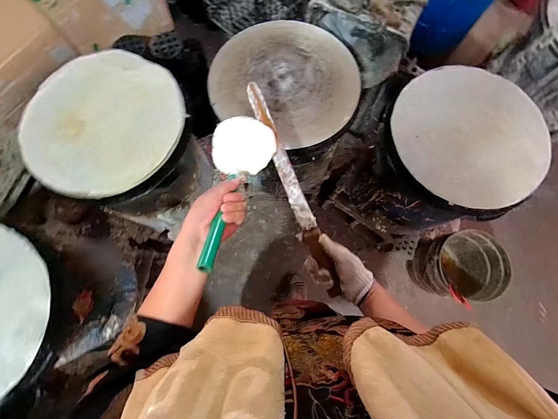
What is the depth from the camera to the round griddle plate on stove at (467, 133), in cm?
66.1
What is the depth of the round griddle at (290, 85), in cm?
70.9
